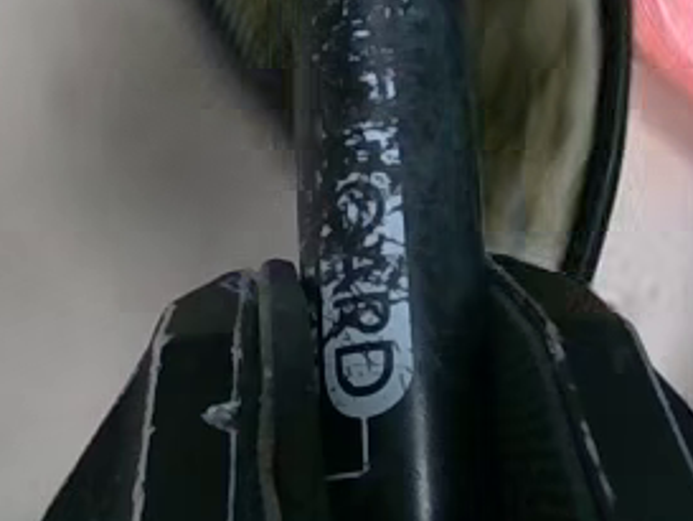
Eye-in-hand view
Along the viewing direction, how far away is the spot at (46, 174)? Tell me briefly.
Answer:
The camera depth at the spot at (46, 174) is 191 mm.
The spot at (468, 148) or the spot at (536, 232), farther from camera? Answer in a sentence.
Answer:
Seen from the camera, of the spot at (468, 148) and the spot at (536, 232) the further one is the spot at (536, 232).
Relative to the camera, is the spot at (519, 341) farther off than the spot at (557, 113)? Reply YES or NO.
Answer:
NO
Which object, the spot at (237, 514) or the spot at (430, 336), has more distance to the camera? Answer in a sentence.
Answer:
Of the spot at (237, 514) and the spot at (430, 336), the one sitting further away is the spot at (430, 336).
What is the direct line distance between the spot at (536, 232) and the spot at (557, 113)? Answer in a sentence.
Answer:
From the spot at (536, 232) to the spot at (557, 113) it is 15 mm.
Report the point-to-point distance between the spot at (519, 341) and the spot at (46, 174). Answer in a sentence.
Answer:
Going straight from the spot at (519, 341) to the spot at (46, 174) covers 130 mm.
